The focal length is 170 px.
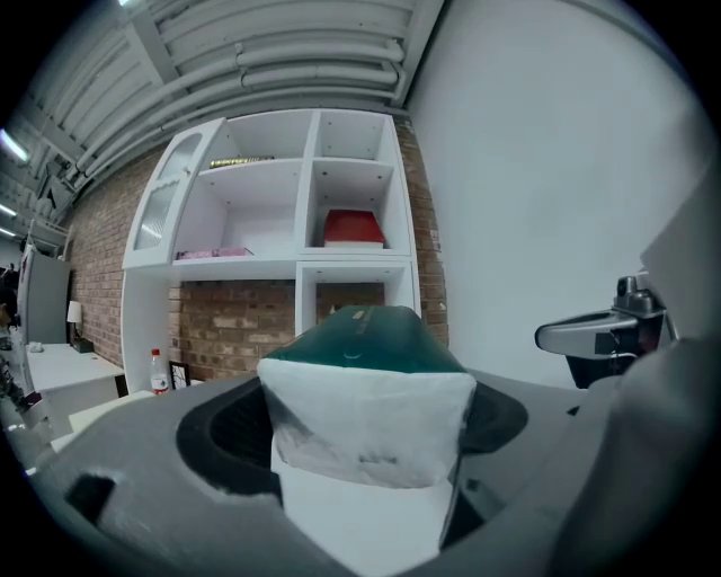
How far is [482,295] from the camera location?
1.846 ft

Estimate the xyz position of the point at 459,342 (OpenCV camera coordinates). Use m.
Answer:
(0.437, 0.243, 0.678)

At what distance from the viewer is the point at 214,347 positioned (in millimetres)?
588

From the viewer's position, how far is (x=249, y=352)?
2.006ft

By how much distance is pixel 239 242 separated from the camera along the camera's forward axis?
604mm

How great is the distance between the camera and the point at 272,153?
0.65m

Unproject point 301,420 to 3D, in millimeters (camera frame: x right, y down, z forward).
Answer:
(-26, 59, 62)

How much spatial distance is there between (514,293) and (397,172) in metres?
0.53

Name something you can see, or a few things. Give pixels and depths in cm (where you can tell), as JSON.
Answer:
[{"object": "shelf", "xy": [302, 214], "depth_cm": 40.1}, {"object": "bottle", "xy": [159, 369]}, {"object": "red book", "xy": [353, 227], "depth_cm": 52.8}]

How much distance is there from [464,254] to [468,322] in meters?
0.29

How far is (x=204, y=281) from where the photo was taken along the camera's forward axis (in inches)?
24.24

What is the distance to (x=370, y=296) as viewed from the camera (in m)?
0.71

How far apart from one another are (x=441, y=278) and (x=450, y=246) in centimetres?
16.3

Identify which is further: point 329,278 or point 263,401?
point 329,278

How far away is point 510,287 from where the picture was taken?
446 mm

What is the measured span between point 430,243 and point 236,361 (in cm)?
105.0

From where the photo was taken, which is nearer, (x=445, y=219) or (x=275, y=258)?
(x=275, y=258)

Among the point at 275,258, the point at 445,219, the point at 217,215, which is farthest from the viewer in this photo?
the point at 445,219
